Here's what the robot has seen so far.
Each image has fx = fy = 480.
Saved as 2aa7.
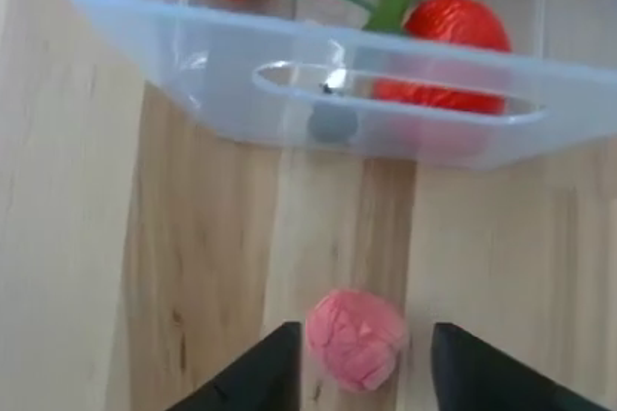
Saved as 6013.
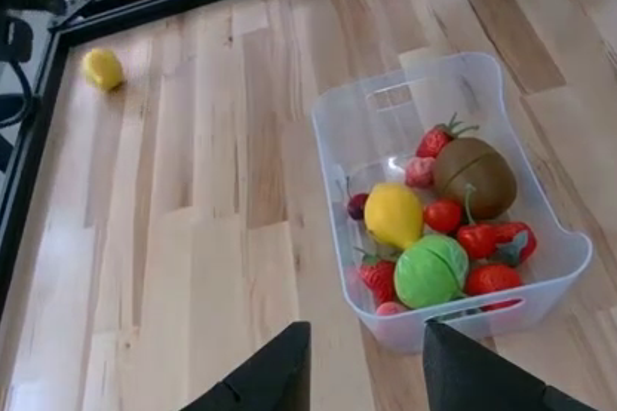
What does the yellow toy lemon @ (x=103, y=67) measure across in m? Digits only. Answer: 0.042
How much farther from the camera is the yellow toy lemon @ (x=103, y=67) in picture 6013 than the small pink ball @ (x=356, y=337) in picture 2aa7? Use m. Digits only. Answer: 0.418
